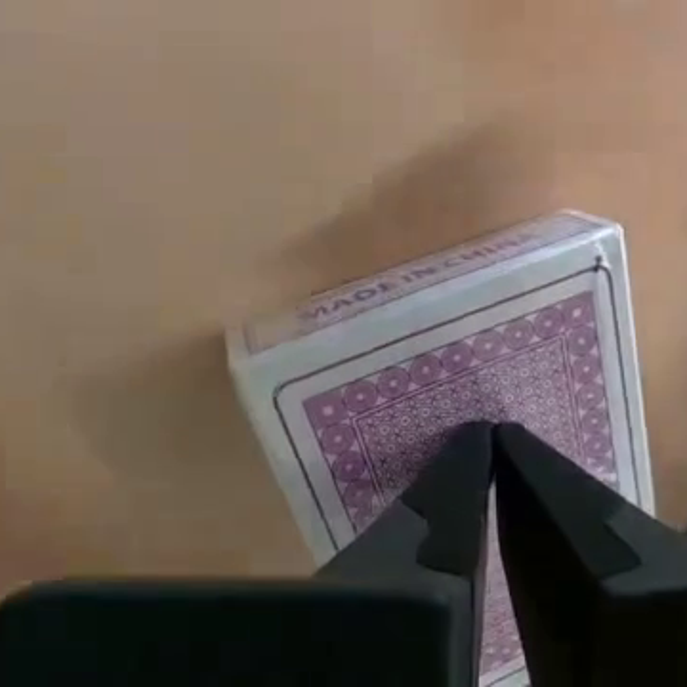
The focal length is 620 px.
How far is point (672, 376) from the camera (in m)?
0.13
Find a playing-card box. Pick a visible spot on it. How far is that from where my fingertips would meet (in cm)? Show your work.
Where the fingertips would meet: pixel (491, 452), depth ≈ 10.9 cm
Playing-card box: pixel (481, 334), depth ≈ 9.4 cm
Ahead = object depth - fingertip depth = 9.4 - 10.9 = -1.5 cm
Right of the fingertips ≈ -0.3 cm
Down from the fingertips ≈ -2.0 cm
Distance = sqrt(ahead^2 + right^2 + down^2) = sqrt((-1.5)^2 + (-0.3)^2 + (-2.0)^2) = 2.5 cm
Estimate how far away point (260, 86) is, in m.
0.09
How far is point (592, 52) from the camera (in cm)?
9.7
